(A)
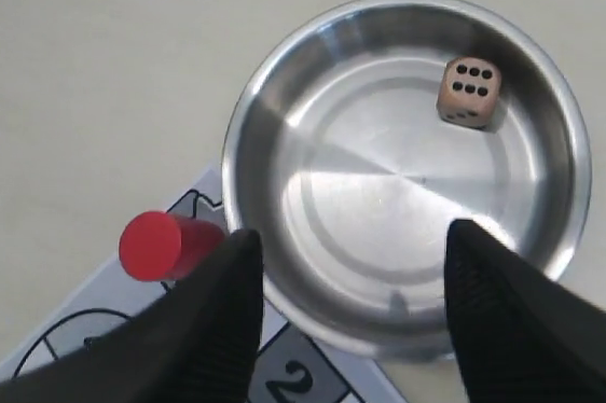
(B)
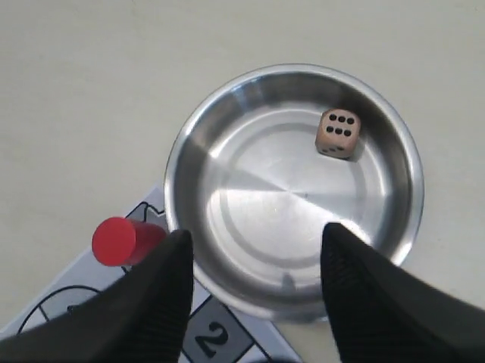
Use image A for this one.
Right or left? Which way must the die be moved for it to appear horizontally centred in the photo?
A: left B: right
A: left
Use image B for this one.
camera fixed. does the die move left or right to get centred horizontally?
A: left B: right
A: left
